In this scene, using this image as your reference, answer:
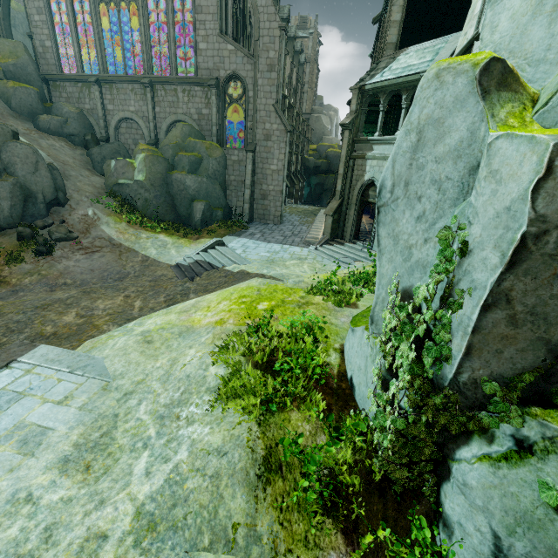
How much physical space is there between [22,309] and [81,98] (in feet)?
75.2

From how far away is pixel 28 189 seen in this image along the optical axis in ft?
54.5

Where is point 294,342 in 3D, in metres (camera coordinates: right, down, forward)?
(0.35, 1.43, 6.33)

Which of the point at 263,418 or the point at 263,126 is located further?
the point at 263,126

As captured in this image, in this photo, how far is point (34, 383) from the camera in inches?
258

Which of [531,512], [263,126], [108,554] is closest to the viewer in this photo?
[531,512]

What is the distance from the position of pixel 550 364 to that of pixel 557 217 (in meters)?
1.53

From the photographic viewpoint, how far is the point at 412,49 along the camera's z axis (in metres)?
14.1

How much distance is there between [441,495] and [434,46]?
56.8ft

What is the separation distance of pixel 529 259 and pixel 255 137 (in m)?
23.7

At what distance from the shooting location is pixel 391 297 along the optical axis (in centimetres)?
420

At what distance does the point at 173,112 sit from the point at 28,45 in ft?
111

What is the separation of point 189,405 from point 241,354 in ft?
4.69

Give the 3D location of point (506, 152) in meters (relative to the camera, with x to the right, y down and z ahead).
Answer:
(2.08, -1.16, 2.55)

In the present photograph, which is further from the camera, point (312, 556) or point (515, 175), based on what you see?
point (312, 556)

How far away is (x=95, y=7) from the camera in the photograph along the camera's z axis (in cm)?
2194

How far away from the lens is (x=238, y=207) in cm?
2439

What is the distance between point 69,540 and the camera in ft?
12.7

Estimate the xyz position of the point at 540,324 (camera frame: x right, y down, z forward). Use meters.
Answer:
(2.50, 0.44, 2.67)

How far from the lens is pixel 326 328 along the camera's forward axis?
7555 millimetres

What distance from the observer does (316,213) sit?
1257 inches

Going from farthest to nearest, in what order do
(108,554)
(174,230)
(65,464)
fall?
1. (174,230)
2. (65,464)
3. (108,554)
